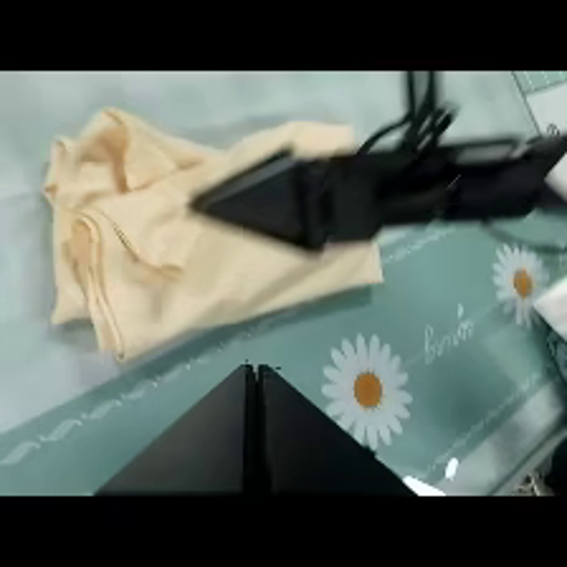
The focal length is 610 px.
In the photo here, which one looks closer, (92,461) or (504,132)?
(92,461)

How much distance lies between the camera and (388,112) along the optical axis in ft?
2.39

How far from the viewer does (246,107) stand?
0.62 meters

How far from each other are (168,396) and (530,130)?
0.67 meters

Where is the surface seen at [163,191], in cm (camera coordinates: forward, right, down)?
(55.4, -9.2, -9.3)

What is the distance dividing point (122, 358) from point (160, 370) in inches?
1.76

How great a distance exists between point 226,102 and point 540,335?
49.8 centimetres

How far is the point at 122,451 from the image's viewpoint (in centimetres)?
48.5

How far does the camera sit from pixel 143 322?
1.604ft

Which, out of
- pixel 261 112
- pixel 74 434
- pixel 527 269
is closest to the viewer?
pixel 74 434

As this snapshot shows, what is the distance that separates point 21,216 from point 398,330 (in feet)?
1.30

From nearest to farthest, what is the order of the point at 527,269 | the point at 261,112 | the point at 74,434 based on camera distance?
the point at 74,434 → the point at 261,112 → the point at 527,269

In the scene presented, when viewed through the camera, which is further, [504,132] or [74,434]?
[504,132]

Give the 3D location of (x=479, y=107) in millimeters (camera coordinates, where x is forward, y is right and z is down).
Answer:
(823, 292, -252)

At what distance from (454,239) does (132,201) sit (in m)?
0.41

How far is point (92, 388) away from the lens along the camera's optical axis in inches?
19.06

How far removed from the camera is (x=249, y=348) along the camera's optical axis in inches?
22.23

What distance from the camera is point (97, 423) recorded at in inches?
18.90

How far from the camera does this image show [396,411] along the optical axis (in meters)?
0.64

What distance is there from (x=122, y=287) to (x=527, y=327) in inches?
21.14

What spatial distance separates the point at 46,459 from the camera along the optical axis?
0.46 m

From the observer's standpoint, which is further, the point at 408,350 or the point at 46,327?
the point at 408,350

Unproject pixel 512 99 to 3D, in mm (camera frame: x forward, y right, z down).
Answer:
(863, 353, -275)
